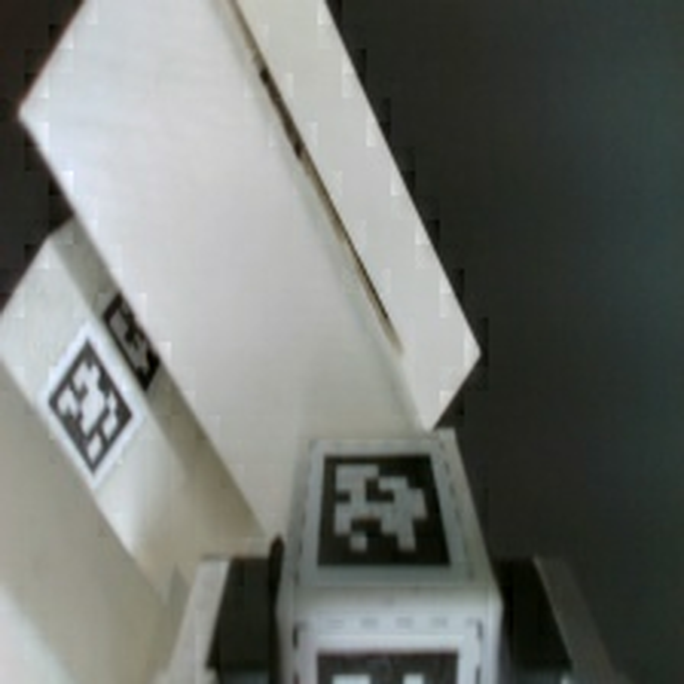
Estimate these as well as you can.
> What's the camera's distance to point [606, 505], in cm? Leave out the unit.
21.5
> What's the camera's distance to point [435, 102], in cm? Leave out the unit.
18.1
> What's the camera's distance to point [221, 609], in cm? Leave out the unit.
6.9
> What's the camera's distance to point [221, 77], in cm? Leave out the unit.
8.3
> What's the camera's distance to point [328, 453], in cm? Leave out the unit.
8.1
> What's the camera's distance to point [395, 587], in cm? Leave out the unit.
6.3
